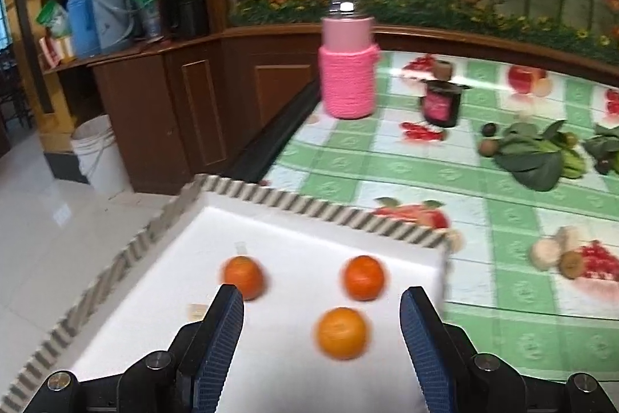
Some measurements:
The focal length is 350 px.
Q1. If the large orange seen at [342, 333] were tagged 'large' and the dark jar tagged 'small', would the tags be wrong?
A1. Yes

Q2. If I'm setting the dark jar down, will it need less room than the large orange seen at [342, 333]?
A2. No

Q3. If something struck the dark jar on its left as seen in the photo, would the dark jar move toward the edge or the middle of the frame?
A3. The edge

Q4. Which would survive longer if the image were gradually cropped from the right: the large orange seen at [342, 333] or the dark jar?
A4. The large orange

